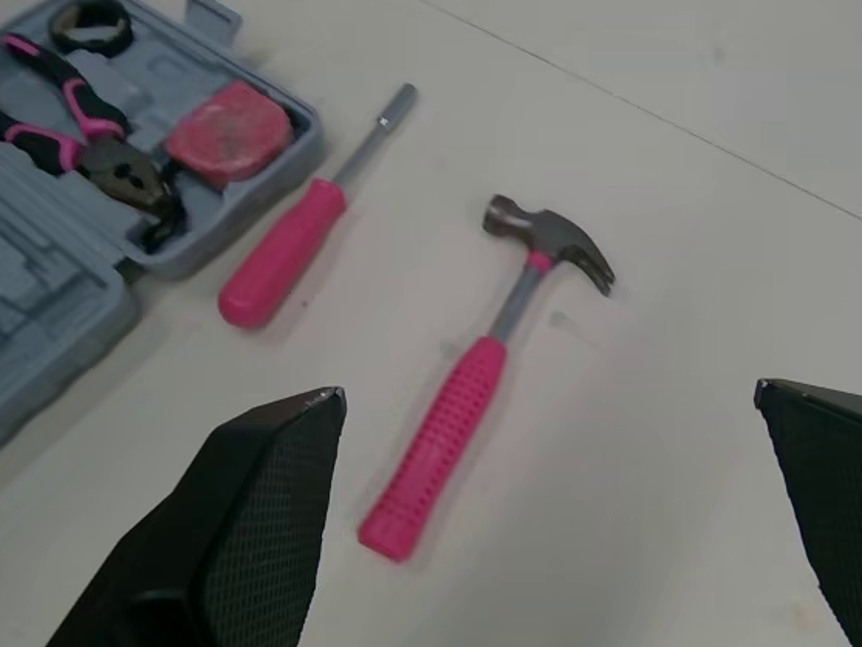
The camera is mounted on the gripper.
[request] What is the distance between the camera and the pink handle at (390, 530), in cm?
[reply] 23.9 cm.
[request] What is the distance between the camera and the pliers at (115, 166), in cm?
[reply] 30.5 cm.
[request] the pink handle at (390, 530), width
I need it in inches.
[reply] 0.8 in.
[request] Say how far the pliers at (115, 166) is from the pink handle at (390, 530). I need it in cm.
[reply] 23.3 cm.
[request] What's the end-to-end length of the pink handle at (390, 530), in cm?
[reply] 10.3 cm.
